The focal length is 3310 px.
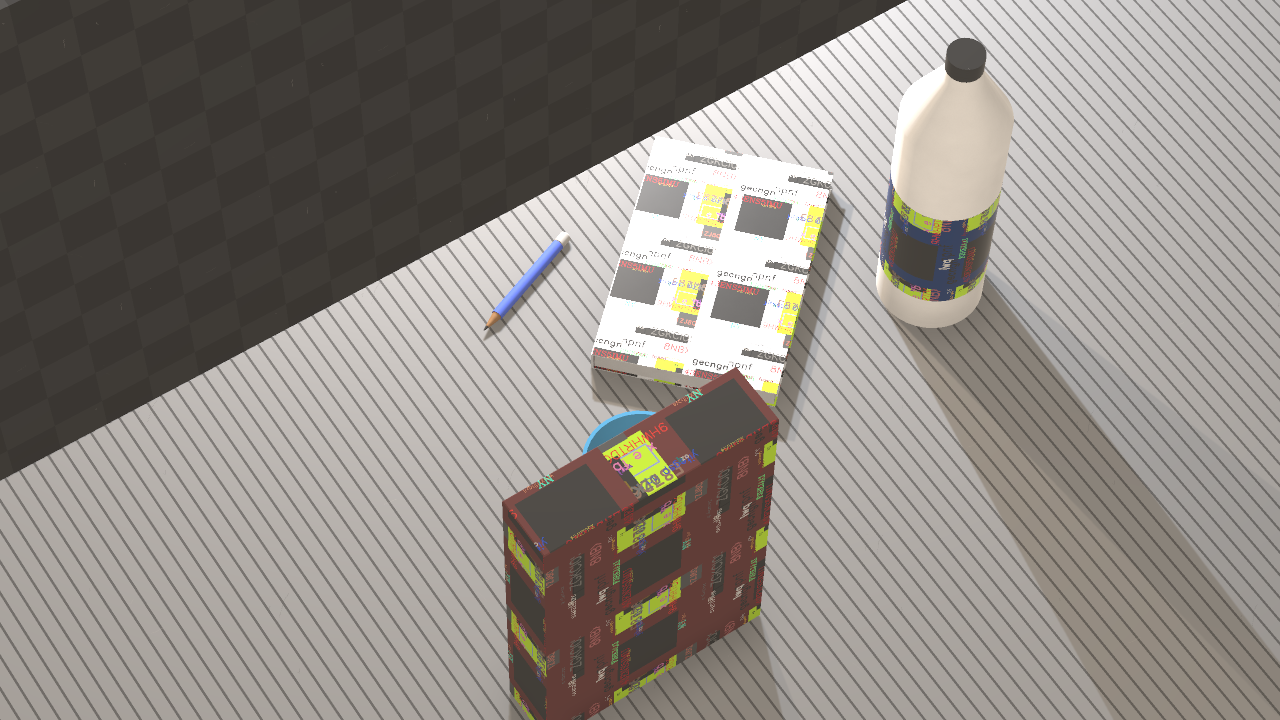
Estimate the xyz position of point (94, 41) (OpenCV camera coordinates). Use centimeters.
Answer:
(-45.7, -26.7, 277.6)

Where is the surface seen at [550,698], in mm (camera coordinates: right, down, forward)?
(-66, 250, 2442)

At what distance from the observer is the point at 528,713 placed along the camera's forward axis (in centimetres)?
250.8

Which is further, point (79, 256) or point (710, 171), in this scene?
point (79, 256)

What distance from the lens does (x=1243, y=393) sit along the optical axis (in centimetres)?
267.8

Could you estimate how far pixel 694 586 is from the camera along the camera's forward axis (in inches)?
96.29

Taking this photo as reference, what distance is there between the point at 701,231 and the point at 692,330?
9.7 cm

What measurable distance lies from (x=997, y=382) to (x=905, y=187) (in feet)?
0.677

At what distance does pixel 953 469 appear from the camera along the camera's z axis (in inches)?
103.78

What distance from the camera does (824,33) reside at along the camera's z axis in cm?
347.9

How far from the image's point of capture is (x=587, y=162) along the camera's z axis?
339.5cm

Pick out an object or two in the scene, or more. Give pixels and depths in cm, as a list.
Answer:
- pen [528, 278]: 271.5 cm
- bottle [944, 190]: 254.1 cm

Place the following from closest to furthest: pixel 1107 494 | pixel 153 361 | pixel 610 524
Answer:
pixel 610 524, pixel 1107 494, pixel 153 361

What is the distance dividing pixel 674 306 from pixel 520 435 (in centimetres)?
16.7

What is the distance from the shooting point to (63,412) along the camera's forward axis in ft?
10.418

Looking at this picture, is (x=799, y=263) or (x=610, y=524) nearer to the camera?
(x=610, y=524)

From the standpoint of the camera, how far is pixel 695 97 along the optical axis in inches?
134.78

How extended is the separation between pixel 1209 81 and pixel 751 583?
26.24 inches
